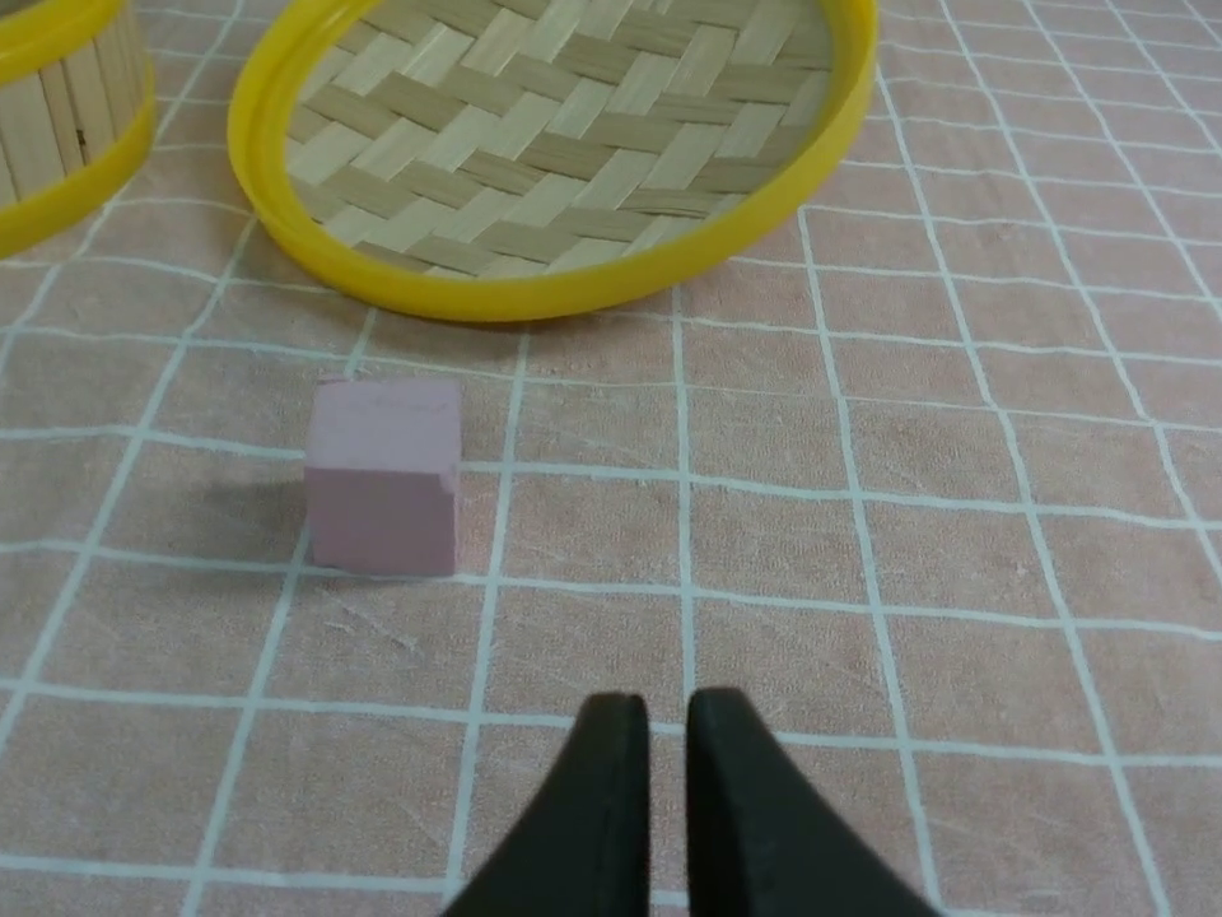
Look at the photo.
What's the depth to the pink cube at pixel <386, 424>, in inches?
about 10.7 inches

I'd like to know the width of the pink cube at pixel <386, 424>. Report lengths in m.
about 0.034 metres

